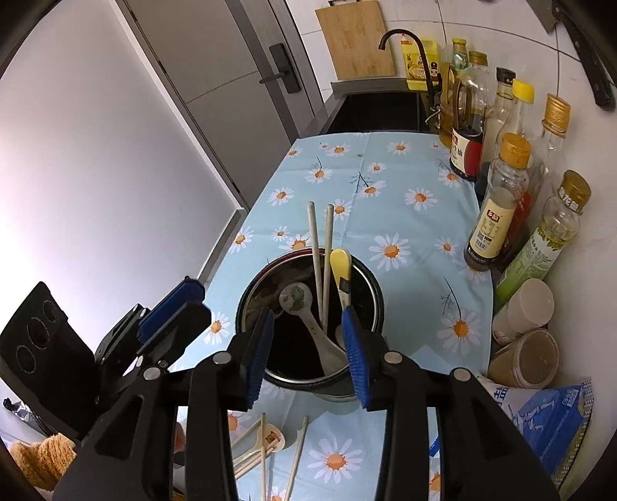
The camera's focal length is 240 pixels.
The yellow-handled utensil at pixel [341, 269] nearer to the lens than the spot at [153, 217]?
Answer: Yep
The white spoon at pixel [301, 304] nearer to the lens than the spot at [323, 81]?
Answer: Yep
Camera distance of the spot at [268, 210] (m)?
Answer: 0.493 meters
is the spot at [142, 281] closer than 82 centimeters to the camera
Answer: Nope
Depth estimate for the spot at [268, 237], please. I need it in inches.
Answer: 17.4 inches
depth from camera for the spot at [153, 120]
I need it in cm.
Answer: 107.2 centimeters
